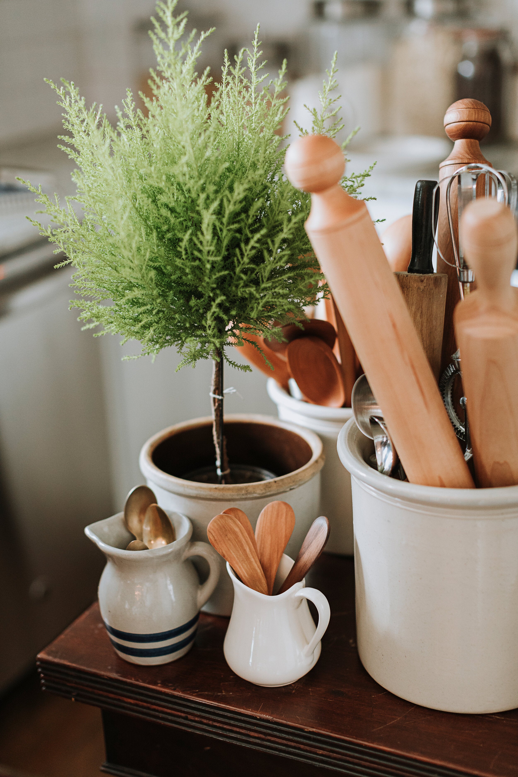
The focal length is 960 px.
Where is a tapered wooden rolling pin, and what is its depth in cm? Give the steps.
Pixel: (376, 315)
Edge pixels: (301, 138), (450, 486)
Size in the image = sqrt((450 - 301)**2 + (486 - 138)**2) = 379 px
Real size ~ 26.4 cm
Depth = focal length * real size / size in the image = 960 * 26.4 / 379 = 66.9 cm
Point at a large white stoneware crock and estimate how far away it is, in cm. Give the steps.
Pixel: (248, 496)
Edge pixels: (145, 476), (319, 478)
Size in the image = sqrt((319 - 145)**2 + (478 - 476)**2) = 174 px
Real size ~ 16.1 cm
Depth = focal length * real size / size in the image = 960 * 16.1 / 174 = 88.8 cm
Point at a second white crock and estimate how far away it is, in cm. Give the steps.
Pixel: (332, 466)
Edge pixels: (271, 378), (352, 553)
Size in the image = sqrt((352 - 271)**2 + (553 - 378)**2) = 193 px
Real size ~ 18.7 cm
Depth = focal length * real size / size in the image = 960 * 18.7 / 193 = 93.0 cm
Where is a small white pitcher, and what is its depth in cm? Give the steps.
Pixel: (151, 591)
Edge pixels: (122, 513), (161, 663)
Size in the image = sqrt((161 - 122)**2 + (663 - 513)**2) = 155 px
Real size ~ 12.9 cm
Depth = focal length * real size / size in the image = 960 * 12.9 / 155 = 79.9 cm
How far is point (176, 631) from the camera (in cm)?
80.6
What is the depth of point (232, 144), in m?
0.782
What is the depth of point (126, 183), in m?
0.762
